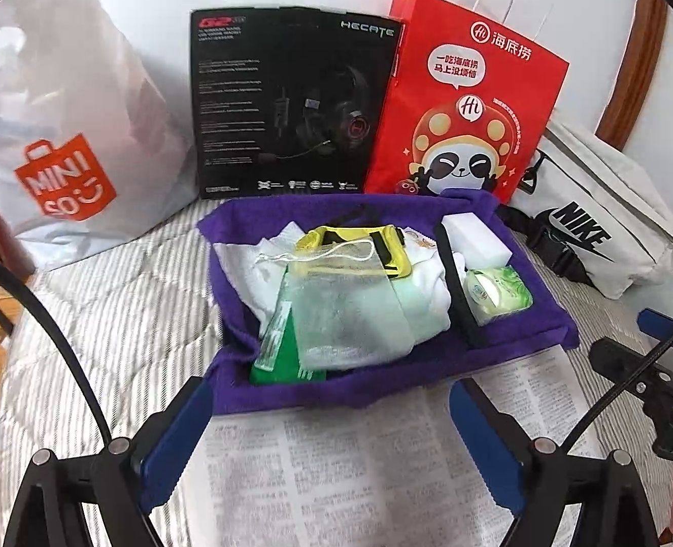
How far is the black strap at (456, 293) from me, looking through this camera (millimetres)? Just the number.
278
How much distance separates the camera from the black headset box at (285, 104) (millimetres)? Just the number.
290
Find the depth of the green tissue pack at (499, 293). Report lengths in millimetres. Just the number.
277
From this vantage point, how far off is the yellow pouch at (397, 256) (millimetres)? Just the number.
269
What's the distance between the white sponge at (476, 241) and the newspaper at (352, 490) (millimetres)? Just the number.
275
